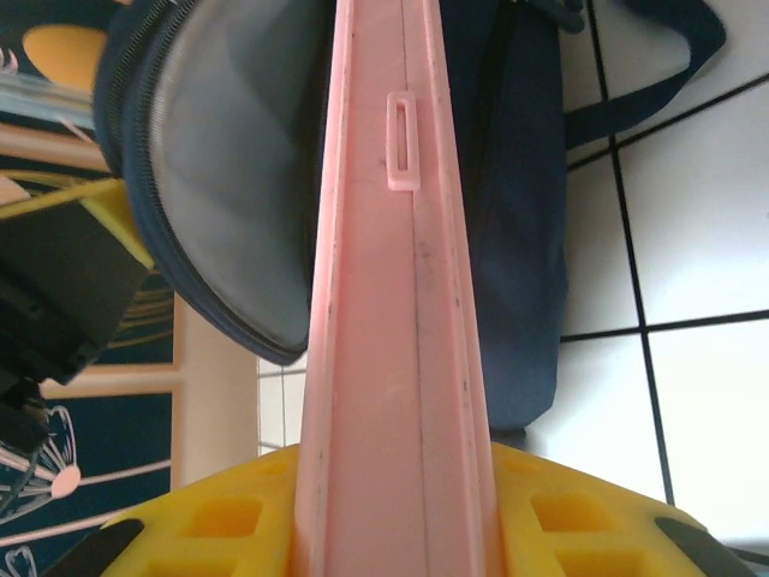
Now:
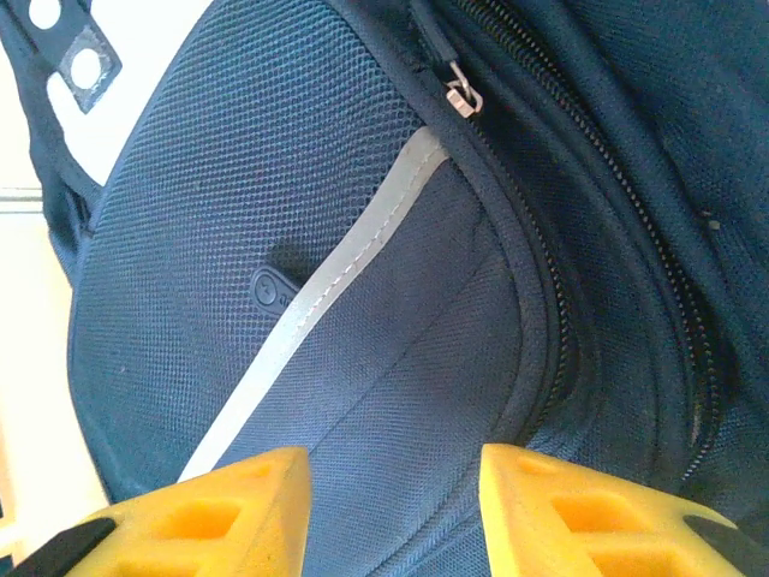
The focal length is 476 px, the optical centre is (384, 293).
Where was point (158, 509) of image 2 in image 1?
on the gripper
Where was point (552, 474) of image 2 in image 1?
on the gripper
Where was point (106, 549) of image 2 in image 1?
on the gripper
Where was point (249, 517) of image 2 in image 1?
on the gripper
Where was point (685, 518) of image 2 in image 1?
on the gripper
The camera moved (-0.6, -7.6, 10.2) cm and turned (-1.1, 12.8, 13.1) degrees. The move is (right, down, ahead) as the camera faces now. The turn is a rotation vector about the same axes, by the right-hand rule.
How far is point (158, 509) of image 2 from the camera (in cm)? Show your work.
In image 1: it moves with the camera, so can't triangulate
Depth by eye ≈ 6.7 cm
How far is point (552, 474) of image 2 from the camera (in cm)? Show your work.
In image 1: it moves with the camera, so can't triangulate
Depth by eye ≈ 7.5 cm
